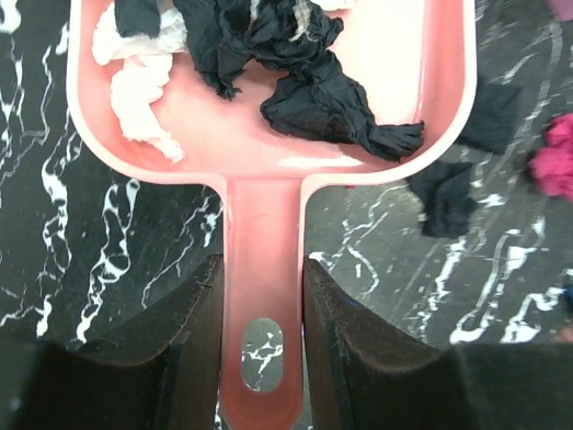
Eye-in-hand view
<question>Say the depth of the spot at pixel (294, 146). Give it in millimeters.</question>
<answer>163</answer>
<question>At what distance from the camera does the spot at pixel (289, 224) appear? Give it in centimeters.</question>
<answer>13.7</answer>
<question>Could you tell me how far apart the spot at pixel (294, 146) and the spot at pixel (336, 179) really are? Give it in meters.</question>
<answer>0.033</answer>
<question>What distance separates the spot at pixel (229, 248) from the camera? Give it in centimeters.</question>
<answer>13.5</answer>
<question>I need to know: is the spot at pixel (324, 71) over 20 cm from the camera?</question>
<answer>Nope</answer>
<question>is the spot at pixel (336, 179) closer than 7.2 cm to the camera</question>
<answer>Nope</answer>
